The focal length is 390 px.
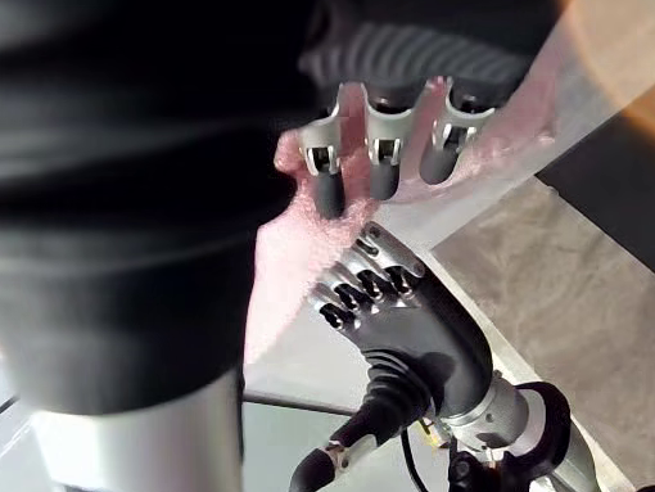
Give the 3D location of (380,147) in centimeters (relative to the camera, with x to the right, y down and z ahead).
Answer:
(2.0, -3.7, 14.9)

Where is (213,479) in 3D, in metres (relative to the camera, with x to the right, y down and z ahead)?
(-0.022, 0.045, 0.071)

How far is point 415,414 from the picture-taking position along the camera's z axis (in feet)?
0.788

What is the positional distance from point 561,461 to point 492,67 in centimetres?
28.4

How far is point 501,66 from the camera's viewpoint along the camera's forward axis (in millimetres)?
78

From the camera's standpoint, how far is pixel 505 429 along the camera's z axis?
0.838 ft

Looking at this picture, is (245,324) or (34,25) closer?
(34,25)

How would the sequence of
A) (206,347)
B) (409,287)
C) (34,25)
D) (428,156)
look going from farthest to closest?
(409,287)
(428,156)
(206,347)
(34,25)

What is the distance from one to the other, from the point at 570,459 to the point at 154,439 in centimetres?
31.2

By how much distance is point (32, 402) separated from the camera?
0.054 meters

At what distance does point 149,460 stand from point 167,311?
0.020 metres

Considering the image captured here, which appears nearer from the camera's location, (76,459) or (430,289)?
(76,459)

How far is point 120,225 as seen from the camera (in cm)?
4.9

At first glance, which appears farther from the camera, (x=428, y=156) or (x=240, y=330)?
(x=428, y=156)

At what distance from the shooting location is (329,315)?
255 mm

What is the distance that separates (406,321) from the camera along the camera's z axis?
0.238 meters

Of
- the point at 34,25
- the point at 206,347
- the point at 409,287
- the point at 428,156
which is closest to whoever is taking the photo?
the point at 34,25

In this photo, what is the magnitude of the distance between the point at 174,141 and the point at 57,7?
1.6cm

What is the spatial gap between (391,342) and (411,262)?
55 mm

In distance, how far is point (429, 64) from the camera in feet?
0.234

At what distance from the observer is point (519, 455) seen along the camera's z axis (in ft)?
0.839

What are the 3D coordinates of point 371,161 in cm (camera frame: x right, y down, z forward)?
(1.9, -3.6, 16.8)
